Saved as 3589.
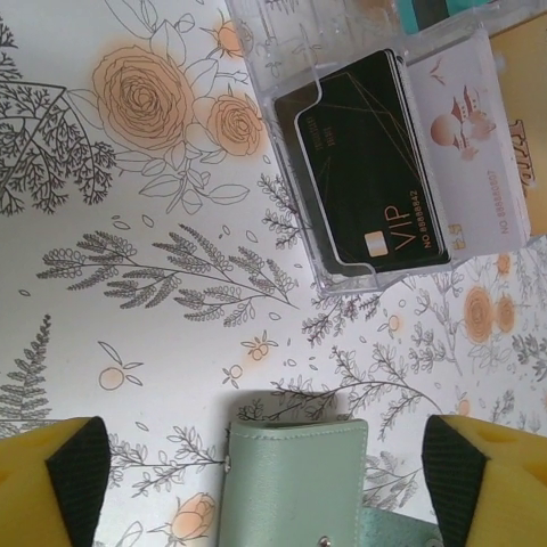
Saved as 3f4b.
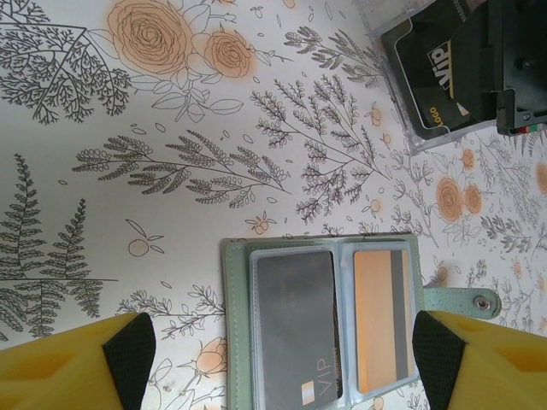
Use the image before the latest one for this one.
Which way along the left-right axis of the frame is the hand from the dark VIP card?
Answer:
Left.
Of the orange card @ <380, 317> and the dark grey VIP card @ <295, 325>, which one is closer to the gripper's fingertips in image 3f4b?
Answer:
The dark grey VIP card.
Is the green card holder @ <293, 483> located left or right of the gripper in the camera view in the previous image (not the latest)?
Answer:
Right.
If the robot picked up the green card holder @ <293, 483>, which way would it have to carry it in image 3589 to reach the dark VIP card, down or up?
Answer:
Up.
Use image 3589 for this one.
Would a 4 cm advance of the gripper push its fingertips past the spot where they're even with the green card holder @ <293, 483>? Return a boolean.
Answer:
False
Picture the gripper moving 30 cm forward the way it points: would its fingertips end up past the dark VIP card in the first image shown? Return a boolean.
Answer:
True
